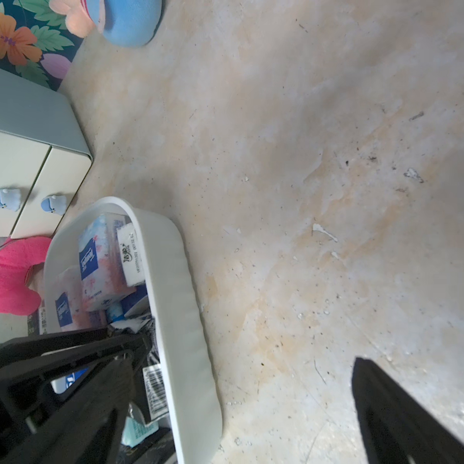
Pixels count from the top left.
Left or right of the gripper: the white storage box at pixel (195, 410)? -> Left
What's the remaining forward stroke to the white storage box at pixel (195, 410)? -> 5.9 cm
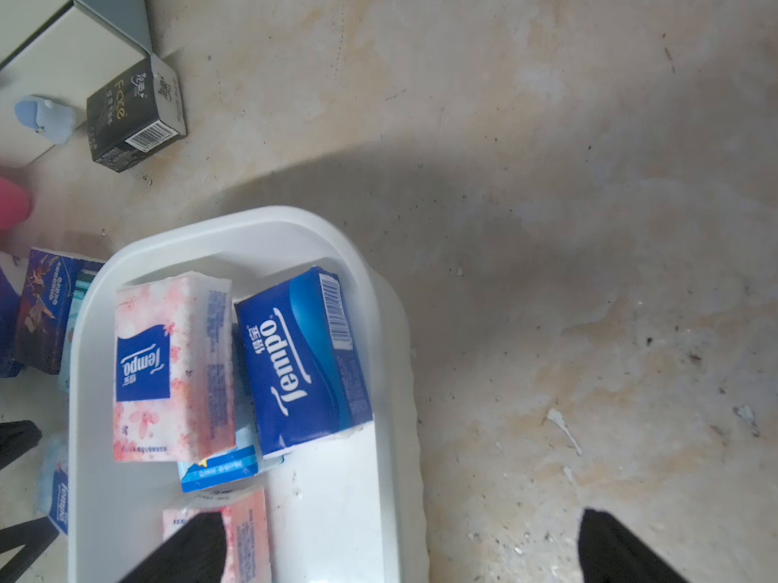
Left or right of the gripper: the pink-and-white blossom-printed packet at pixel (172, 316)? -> Left
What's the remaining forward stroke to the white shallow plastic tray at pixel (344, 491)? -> 7.8 cm
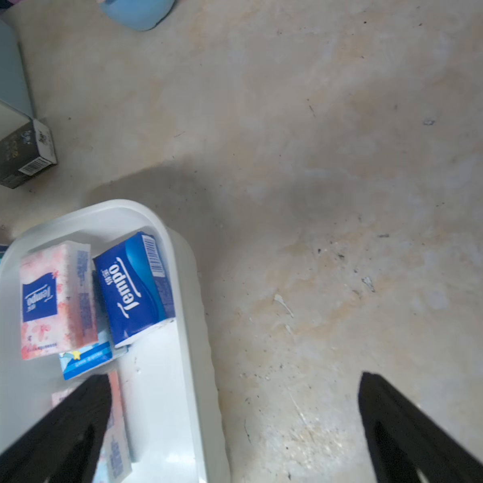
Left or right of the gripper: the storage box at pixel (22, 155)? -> Left
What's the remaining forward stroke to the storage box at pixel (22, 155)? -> 23.0 cm
